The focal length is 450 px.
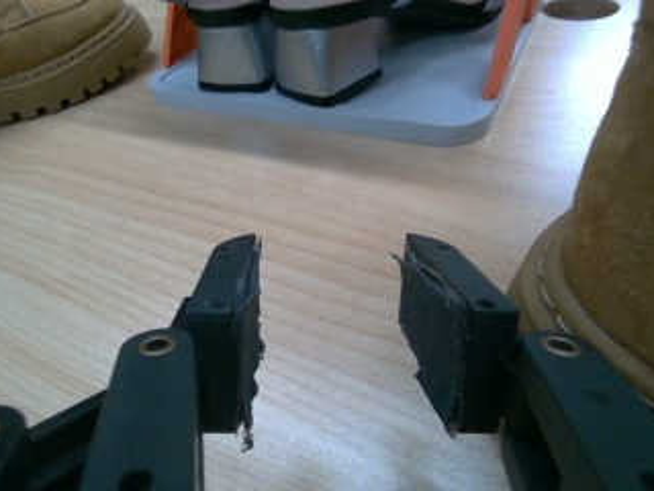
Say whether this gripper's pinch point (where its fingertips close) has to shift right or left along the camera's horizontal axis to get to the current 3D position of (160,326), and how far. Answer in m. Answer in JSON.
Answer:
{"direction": "left", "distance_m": 0.068}

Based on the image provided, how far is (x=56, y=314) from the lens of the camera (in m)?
0.18

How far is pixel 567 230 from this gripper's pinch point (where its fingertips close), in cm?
6.0

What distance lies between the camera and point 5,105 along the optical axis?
12.22 inches

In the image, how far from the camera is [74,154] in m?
0.28

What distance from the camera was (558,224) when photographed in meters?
0.13

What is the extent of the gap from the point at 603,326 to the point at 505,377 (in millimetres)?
38

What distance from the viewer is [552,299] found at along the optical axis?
110 mm

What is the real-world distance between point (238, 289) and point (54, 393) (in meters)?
0.12

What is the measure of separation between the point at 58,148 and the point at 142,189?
0.321ft

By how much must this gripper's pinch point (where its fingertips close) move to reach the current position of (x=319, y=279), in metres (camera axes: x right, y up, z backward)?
(-0.003, -0.008, -0.071)

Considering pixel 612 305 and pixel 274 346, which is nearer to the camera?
pixel 612 305

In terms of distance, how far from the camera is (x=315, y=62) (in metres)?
0.24

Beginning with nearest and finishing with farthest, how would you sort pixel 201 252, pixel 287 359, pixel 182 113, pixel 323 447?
pixel 323 447
pixel 287 359
pixel 201 252
pixel 182 113

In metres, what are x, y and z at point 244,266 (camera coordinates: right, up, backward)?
(-0.017, -0.004, -0.088)

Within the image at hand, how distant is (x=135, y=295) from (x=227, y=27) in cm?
16.9

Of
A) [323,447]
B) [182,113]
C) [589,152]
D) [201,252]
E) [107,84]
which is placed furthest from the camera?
[107,84]

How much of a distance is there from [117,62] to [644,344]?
378 mm

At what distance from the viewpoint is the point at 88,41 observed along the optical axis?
32.3cm

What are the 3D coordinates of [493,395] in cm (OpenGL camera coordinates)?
(2.8, -2.5, -7.7)

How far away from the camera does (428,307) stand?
87mm

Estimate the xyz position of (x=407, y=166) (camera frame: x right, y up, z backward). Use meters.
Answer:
(0.041, 0.040, -0.230)

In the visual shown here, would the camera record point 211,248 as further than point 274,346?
Yes

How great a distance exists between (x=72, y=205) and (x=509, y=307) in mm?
242

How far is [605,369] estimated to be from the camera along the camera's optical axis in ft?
0.21

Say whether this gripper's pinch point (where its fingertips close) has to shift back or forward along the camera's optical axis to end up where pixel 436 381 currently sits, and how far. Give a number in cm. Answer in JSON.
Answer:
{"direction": "back", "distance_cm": 2.7}

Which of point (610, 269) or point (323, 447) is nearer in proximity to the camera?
point (610, 269)
